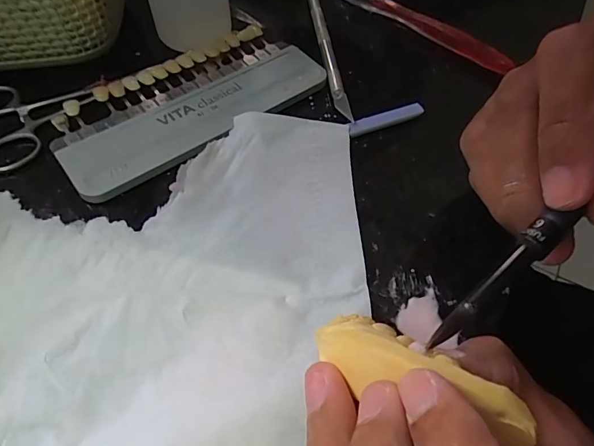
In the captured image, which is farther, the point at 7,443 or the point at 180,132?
the point at 180,132

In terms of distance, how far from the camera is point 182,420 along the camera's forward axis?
0.462ft

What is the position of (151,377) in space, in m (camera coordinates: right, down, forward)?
(-0.051, 0.053, 0.151)

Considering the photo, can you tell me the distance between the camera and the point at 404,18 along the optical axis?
28.1 cm

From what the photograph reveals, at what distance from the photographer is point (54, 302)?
6.48 inches

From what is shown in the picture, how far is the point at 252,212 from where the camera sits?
0.197 metres

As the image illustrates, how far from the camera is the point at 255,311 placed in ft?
0.542

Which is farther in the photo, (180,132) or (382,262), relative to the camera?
(180,132)

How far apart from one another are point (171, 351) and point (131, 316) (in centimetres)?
2.1

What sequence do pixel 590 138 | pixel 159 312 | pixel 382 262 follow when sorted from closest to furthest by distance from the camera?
pixel 590 138 → pixel 159 312 → pixel 382 262

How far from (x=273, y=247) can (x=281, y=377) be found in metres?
0.057

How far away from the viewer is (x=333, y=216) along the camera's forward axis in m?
0.197

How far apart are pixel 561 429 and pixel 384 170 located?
13.1cm

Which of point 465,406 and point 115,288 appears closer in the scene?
point 465,406

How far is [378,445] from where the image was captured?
8.9cm

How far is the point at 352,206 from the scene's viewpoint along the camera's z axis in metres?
0.201

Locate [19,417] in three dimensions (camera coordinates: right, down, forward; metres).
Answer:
(-0.090, 0.063, 0.143)

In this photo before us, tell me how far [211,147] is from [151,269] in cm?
6.8

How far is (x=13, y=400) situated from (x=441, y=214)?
0.597 ft

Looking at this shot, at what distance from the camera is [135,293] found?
0.166 m

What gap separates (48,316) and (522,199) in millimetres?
170

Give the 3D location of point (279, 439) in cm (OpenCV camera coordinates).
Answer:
(-0.5, 6.9, 13.9)

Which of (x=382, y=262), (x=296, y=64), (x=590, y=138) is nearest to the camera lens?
(x=590, y=138)
